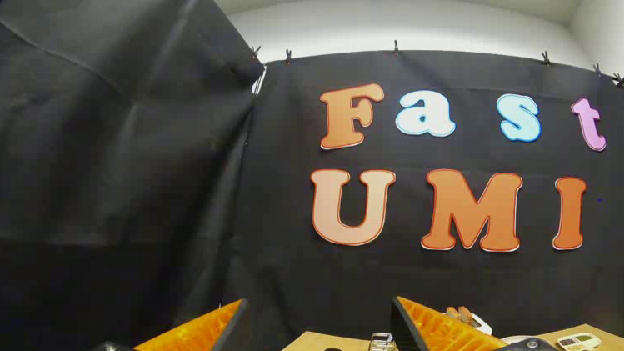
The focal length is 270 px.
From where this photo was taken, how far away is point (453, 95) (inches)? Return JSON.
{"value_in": 38.5}
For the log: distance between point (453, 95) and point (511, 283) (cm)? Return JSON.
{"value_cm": 85.7}
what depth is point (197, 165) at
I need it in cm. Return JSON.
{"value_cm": 86.4}
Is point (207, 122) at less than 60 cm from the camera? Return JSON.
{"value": false}
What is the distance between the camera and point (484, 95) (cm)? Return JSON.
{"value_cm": 93.7}
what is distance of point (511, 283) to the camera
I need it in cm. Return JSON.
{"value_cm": 67.0}
